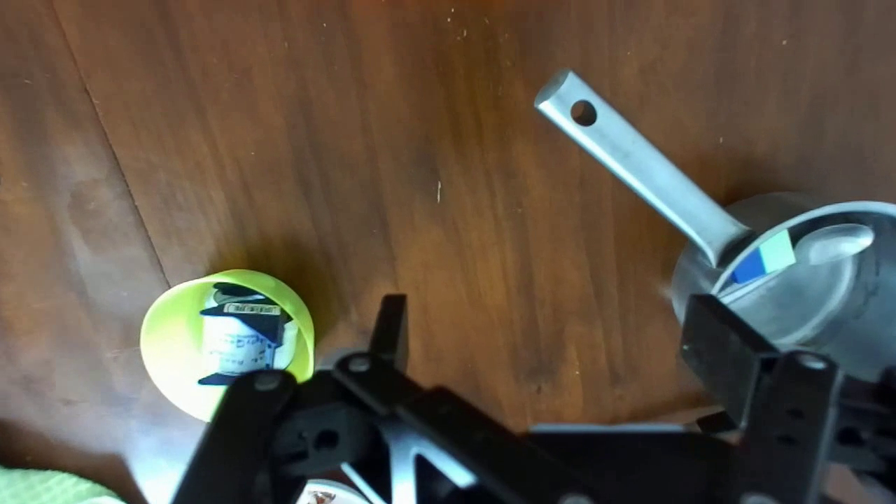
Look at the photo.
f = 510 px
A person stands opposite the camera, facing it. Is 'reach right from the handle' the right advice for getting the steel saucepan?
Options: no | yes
no
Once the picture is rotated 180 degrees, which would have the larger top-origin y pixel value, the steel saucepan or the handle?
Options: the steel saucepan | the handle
the handle
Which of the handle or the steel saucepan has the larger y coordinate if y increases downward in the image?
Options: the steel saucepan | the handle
the steel saucepan
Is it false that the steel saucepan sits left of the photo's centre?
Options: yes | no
yes
